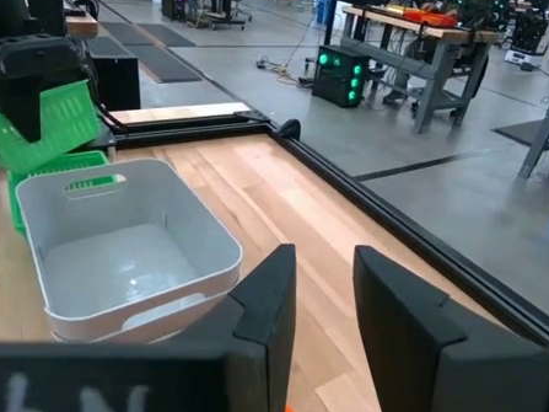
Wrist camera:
- What is the true 3D distance from point (536, 19) to point (205, 144)?
- about 5.28m
- Order point (31, 297) and point (114, 80) by distance to the camera: which is closest?
- point (31, 297)
- how far away is point (485, 234) from the camera in this shot
- about 2.47m
- Looking at this photo, would you say point (536, 19) is nearer to the camera than point (205, 144)? Write 1 for yes and 0 for no.
- 0
